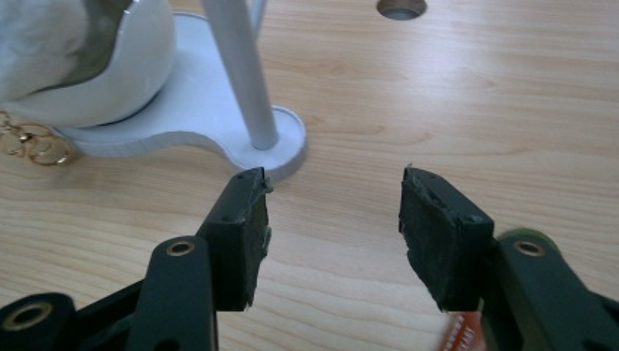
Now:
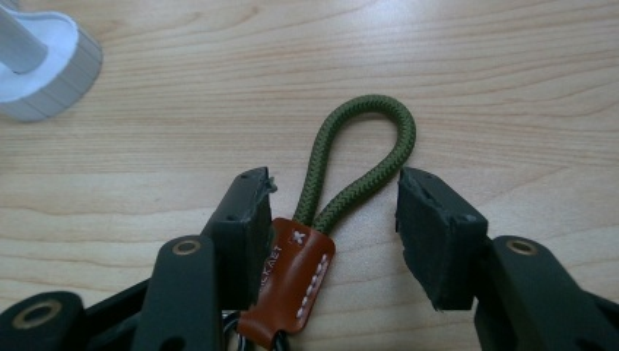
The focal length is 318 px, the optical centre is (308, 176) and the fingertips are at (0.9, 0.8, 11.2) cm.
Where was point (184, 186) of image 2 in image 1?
[382, 263]
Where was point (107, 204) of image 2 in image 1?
[321, 263]
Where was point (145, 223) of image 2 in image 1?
[353, 285]
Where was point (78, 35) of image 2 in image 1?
[304, 131]
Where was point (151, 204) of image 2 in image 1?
[357, 271]
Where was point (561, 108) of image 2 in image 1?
out of view
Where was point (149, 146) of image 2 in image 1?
[352, 226]
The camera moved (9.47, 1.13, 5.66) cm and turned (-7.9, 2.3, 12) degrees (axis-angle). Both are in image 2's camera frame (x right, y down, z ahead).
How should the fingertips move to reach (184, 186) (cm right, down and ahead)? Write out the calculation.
Same point in image 1: (382, 263)
Lens distortion: small
Corrected for the turn = (382, 263) rotated by (7.9, -2.3, -12) degrees = (379, 202)
Shift in x = 379 − 184 = 195 px
Pixels from centre = 379 − 308 = 71 px
Depth = (focal length × move right − pixels from centre × move ahead) / shift = (318 × 9.47 − 71 × 5.66) / 195 = (3011.46 − 401.86) / 195 = 2609.6 / 195 = 13.4 cm
Right of the camera = (x − centre x) × depth / focal length = (184 − 308) × 13.4 / 318 = -5.2 cm
Down from the camera = (y − centre y) × depth / focal length = (186 − 176) × 13.4 / 318 = 0.4 cm
Offset = (right, down, depth) − fingertips = (-5.2, 0.4, 13.4) − (0.9, 0.8, 11.2) = (-6.1, -0.4, 2.2) cm
Would the fingertips close on that exact spot? no
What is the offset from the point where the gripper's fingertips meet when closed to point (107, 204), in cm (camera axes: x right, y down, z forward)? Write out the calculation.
Same point in image 1: (321, 263)
Lens distortion: small
Corrected for the turn = (321, 263) rotated by (7.9, -2.3, -12) degrees = (321, 214)
Shift in x = 321 − 107 = 214 px
Pixels from centre = 321 − 308 = 13 px
Depth = (focal length × move right − pixels from centre × move ahead) / shift = (318 × 9.47 − 13 × 5.66) / 214 = (3011.46 − 73.58) / 214 = 2937.88 / 214 = 13.7 cm
Right of the camera = (x − centre x) × depth / focal length = (107 − 308) × 13.7 / 318 = -8.7 cm
Down from the camera = (y − centre y) × depth / focal length = (204 − 176) × 13.7 / 318 = 1.2 cm
Offset = (right, down, depth) − fingertips = (-8.7, 1.2, 13.7) − (0.9, 0.8, 11.2) = (-9.6, 0.4, 2.5) cm
Would the fingertips close on that exact spot? no
